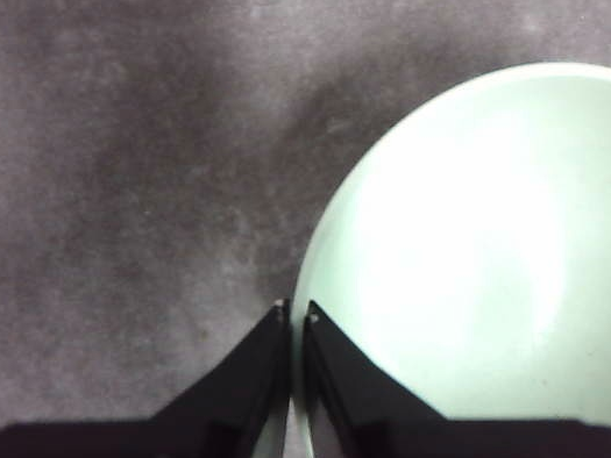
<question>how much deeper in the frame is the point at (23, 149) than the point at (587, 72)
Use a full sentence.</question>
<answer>The distance from the camera to the point at (23, 149) minus the distance to the point at (587, 72) comes out to 37 mm.</answer>
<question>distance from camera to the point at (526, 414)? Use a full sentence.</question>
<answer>The distance from the camera to the point at (526, 414) comes out to 165 mm.</answer>
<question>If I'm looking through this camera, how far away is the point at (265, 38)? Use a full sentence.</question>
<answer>Seen from the camera, the point at (265, 38) lies at a depth of 184 mm.</answer>
